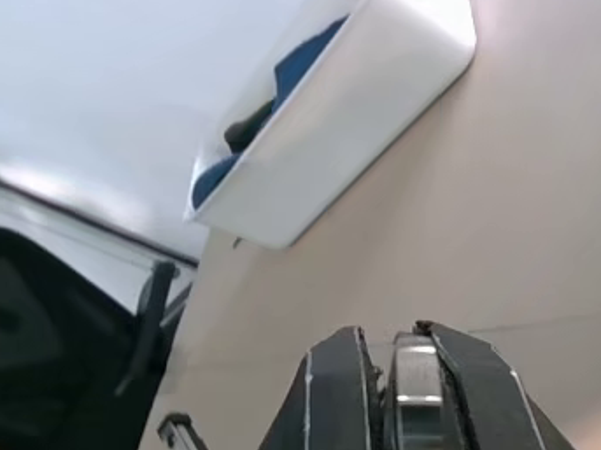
**Say whether the spot at (549, 232) is located less than 0.4 m from the camera that shot this. Answer yes or no.**
yes

**How far is the spot at (282, 219) from me, looking through this camera in m? Reply in plain English.**
Roughly 0.555 m.

**The spot at (496, 32) further away than the spot at (284, 51)? Answer yes or no.**
no

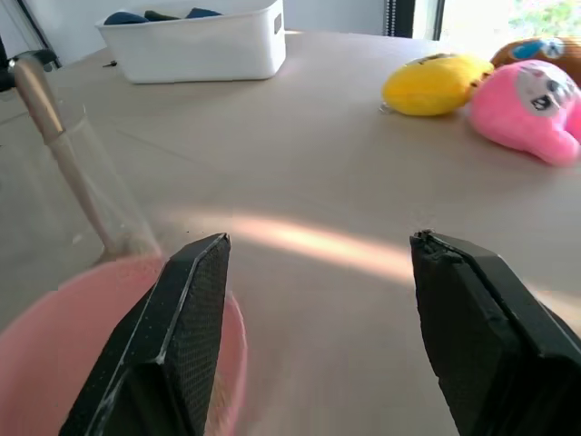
**Say whether the spot at (158, 146) is located less than 0.3 m from the camera that shot this. Answer yes or no.**
no

**How far is the spot at (544, 106) from me, looking through this camera in m? Reply in plain English.**
Roughly 0.274 m.

**The spot at (415, 15) further away than the spot at (182, 309)? Answer yes or no.**
yes

